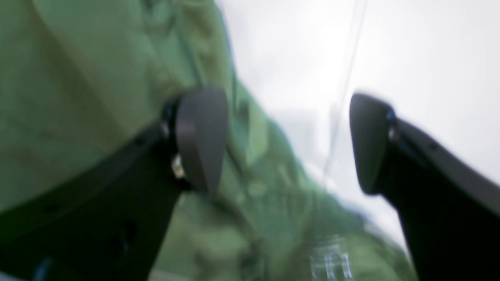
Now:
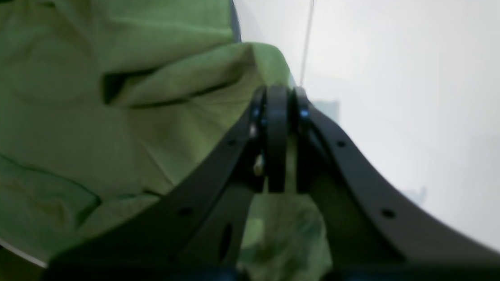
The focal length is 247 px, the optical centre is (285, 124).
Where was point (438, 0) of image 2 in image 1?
out of view
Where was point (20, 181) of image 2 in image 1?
[36, 146]
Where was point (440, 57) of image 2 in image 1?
[498, 34]
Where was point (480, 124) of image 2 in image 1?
out of view
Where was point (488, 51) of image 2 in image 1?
out of view
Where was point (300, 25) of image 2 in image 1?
out of view
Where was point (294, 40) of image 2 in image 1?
[349, 7]
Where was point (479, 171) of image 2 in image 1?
out of view
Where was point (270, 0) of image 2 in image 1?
out of view
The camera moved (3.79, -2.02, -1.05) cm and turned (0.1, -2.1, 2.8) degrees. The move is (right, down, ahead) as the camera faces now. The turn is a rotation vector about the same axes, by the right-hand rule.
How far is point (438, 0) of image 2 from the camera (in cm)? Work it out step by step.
In image 1: out of view, so can't triangulate
Depth by eye ≈ 15.5 cm
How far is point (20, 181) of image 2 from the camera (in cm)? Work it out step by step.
In image 1: (36, 146)
Lens distortion: too large to triangulate
Depth by eye ≈ 18.9 cm
